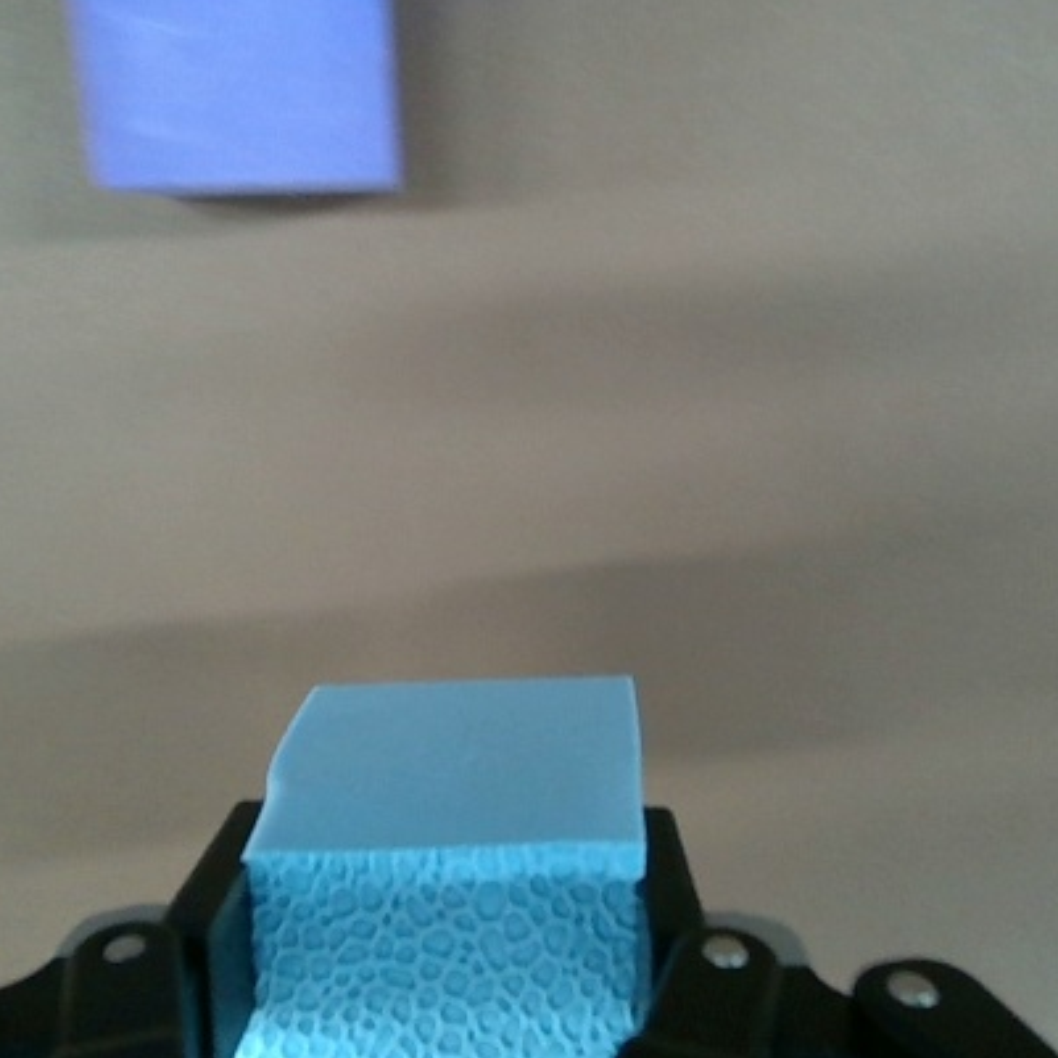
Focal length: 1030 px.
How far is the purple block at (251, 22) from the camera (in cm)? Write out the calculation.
Real span ≈ 6.3 cm
Endpoints: (68, 30), (393, 16)
Span in pixels = √((393 - 68)² + (30 - 16)²) = 325 px
Depth = focal length × real span / span in pixels = 1030 × 6.3 / 325 = 20.0 cm
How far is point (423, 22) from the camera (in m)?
0.258
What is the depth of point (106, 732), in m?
0.293
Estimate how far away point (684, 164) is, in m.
0.274
